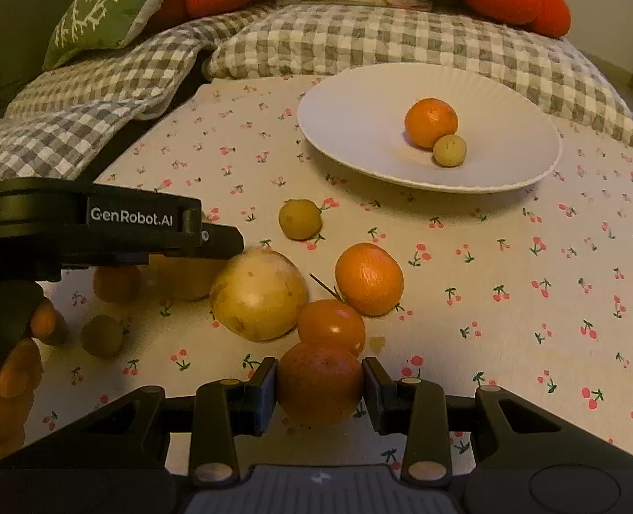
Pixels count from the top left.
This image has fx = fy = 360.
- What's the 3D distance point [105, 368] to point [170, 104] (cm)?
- 34.7 cm
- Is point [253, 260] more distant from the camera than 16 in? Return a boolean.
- false
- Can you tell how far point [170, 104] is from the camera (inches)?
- 16.0 in
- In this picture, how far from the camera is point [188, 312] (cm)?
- 20.8 cm
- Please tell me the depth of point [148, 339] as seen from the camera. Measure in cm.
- 19.8 cm
